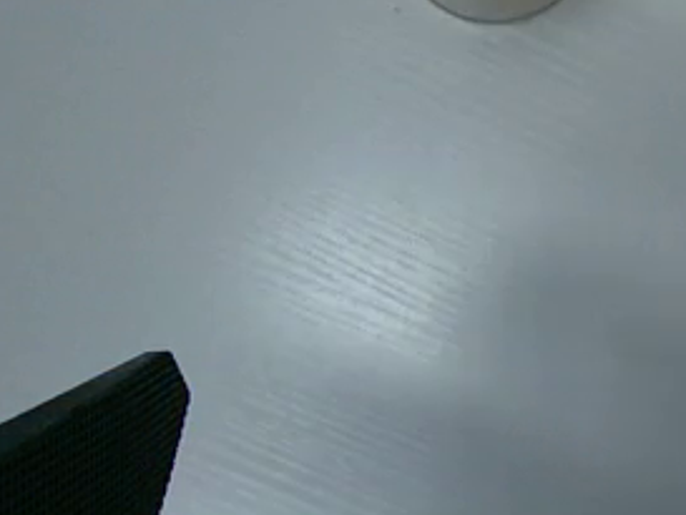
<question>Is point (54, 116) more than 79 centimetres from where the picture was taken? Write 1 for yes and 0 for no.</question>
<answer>0</answer>
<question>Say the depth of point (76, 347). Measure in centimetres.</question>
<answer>32.4</answer>
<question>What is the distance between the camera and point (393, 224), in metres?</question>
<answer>0.310</answer>
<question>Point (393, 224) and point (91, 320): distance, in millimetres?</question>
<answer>100</answer>
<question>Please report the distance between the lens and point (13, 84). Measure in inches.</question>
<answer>13.1</answer>
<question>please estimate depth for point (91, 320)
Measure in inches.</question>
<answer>12.8</answer>
